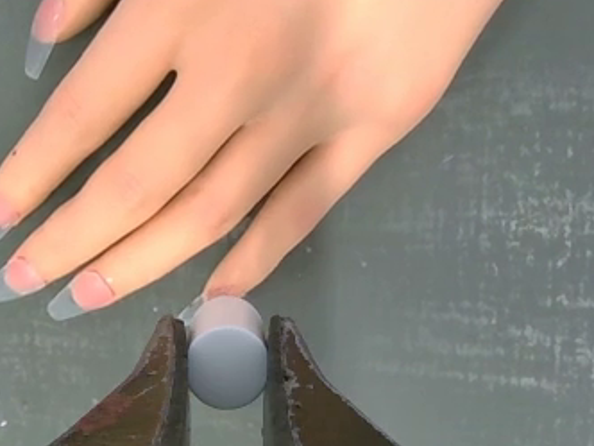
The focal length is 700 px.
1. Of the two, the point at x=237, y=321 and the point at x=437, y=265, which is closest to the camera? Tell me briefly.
It's the point at x=237, y=321.
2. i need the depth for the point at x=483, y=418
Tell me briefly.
Roughly 18.7 centimetres.
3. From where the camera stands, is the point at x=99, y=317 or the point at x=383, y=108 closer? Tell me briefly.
Pretty sure it's the point at x=383, y=108.
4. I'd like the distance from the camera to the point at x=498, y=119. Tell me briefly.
I'd say 17.5 centimetres.
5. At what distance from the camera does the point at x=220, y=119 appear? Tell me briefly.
The camera is 15.5 centimetres from the point at x=220, y=119.
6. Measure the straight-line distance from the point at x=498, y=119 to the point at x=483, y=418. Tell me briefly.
Best guess: 7.8 centimetres.
